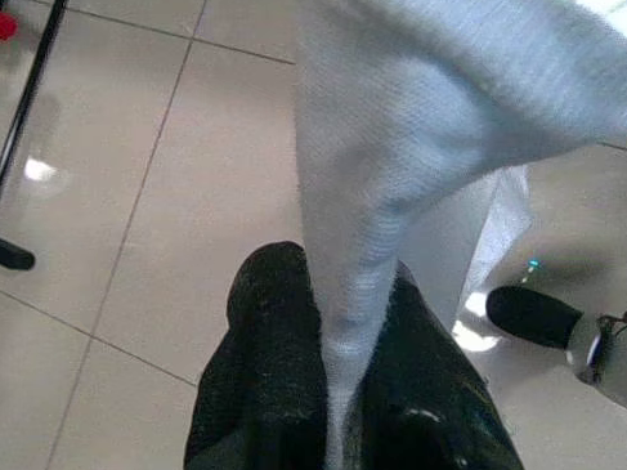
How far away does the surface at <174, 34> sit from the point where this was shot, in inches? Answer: Approximately 34.2in.
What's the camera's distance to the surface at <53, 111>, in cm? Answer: Depth: 91.1cm.
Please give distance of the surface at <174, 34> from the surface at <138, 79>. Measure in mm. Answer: About 98mm apart.
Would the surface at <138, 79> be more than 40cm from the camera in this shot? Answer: yep
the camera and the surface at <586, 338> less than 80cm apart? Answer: yep
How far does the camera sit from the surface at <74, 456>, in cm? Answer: 87.4cm.
